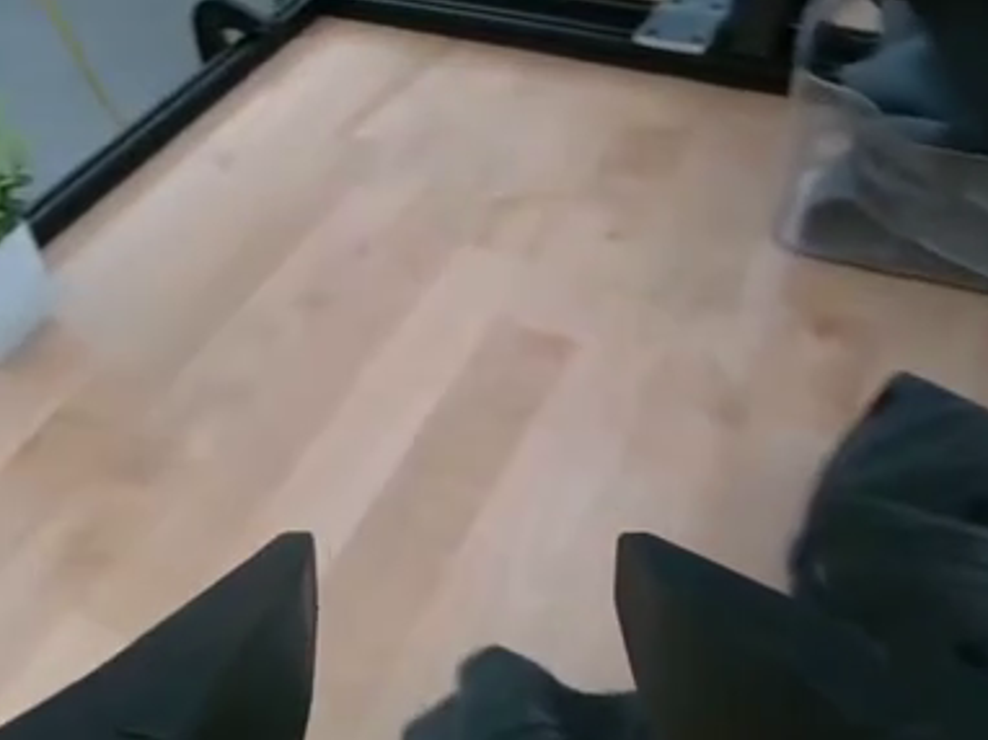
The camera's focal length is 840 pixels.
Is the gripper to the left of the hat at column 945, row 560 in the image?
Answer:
yes
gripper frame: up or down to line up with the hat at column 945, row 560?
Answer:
down
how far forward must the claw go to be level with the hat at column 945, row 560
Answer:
14.9 cm
